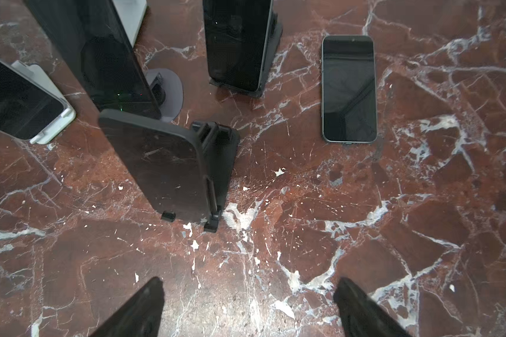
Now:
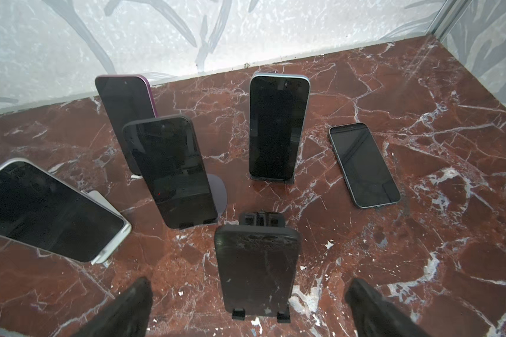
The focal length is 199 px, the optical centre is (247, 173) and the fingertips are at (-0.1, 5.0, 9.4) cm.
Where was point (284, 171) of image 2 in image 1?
[248, 81]
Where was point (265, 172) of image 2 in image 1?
[226, 78]
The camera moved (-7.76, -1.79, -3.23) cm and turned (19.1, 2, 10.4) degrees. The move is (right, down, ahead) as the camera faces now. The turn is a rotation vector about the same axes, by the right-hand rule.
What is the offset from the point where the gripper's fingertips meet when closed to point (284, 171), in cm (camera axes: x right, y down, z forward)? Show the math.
Match in image 1: (248, 81)
Lens distortion: small
Without the rotation = (248, 81) rotated by (-19.1, -2, -10.4) degrees = (232, 154)
Parallax in x = 232 − 284 = -52 px
Pixels from centre = 232 − 247 = -15 px
Depth = (focal length × move right − pixels from centre × move ahead) ÷ parallax = (199 × (-7.76) − (-15) × (-3.23)) ÷ (-52) = (-1544.24 − 48.45) ÷ (-52) = -1592.69 ÷ (-52) = 30.6 cm
Right of the camera = (x − centre x) × depth ÷ focal length = (284 − 247) × 30.6 ÷ 199 = 5.7 cm
Down from the camera = (y − centre y) × depth ÷ focal length = (171 − 173) × 30.6 ÷ 199 = -0.3 cm
From the fingertips = (right, down, depth) − fingertips = (5.7, -0.3, 30.6) − (-0.1, 5.0, 9.4) = (5.8, -5.3, 21.2) cm
Would closing now pinch that exact spot? no
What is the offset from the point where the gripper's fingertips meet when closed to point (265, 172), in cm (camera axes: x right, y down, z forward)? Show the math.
Match in image 1: (226, 78)
Lens distortion: small
Without the rotation = (226, 78) rotated by (-19.1, -2, -10.4) degrees = (211, 155)
Parallax in x = 211 − 265 = -54 px
Pixels from centre = 211 − 247 = -36 px
Depth = (focal length × move right − pixels from centre × move ahead) ÷ parallax = (199 × (-7.76) − (-36) × (-3.23)) ÷ (-54) = (-1544.24 − 116.28) ÷ (-54) = -1660.52 ÷ (-54) = 30.8 cm
Right of the camera = (x − centre x) × depth ÷ focal length = (265 − 247) × 30.8 ÷ 199 = 2.8 cm
Down from the camera = (y − centre y) × depth ÷ focal length = (172 − 173) × 30.8 ÷ 199 = -0.2 cm
From the fingertips = (right, down, depth) − fingertips = (2.8, -0.2, 30.8) − (-0.1, 5.0, 9.4) = (2.9, -5.2, 21.4) cm
Would closing now pinch that exact spot? no
